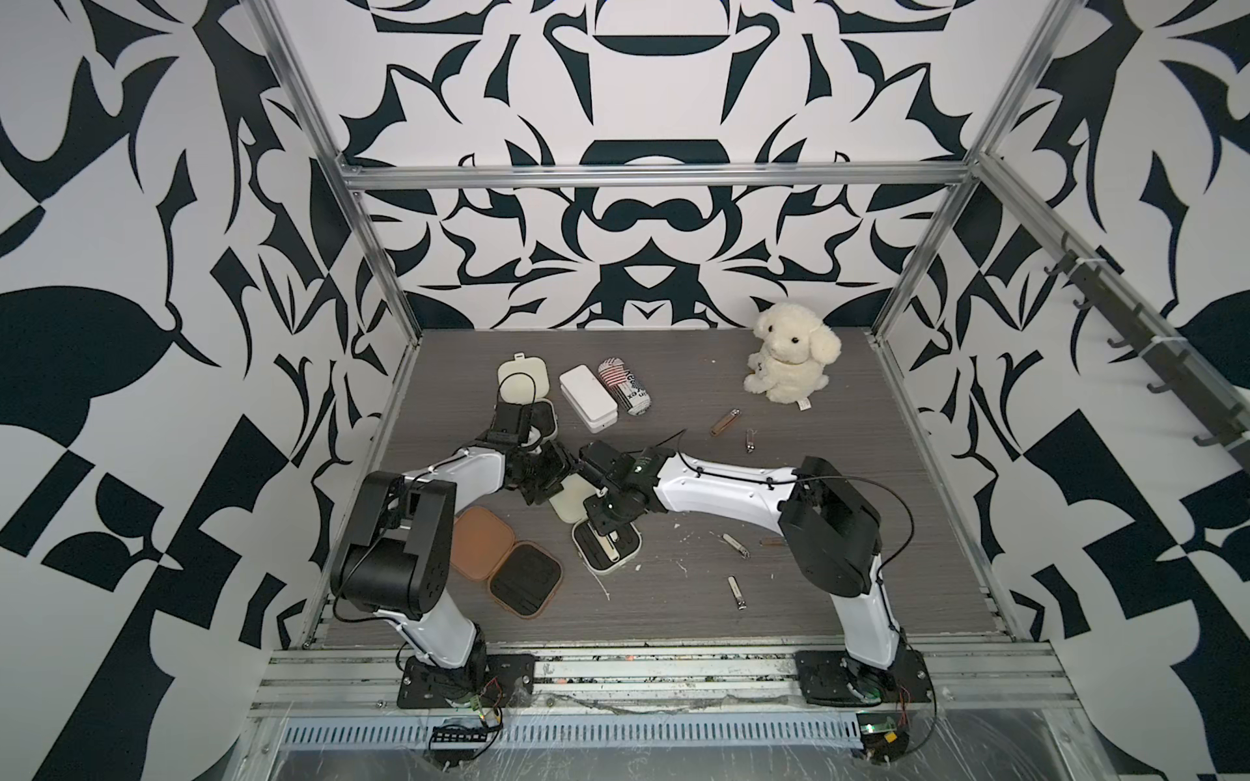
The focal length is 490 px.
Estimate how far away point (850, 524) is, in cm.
53.3
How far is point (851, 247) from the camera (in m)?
1.093
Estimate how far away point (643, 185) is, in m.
0.978
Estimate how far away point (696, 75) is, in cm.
82.0
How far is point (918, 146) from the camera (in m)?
0.924
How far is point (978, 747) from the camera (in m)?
0.704
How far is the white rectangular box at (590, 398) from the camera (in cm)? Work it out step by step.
Edges: (569, 368), (610, 429)
Real size ≈ 16.2 cm
Size in the image = √((610 - 569)² + (429 - 368)²) = 73 px
Depth = focal length · real size / size in the image = 490 · 16.2 / 73 = 108.7 cm
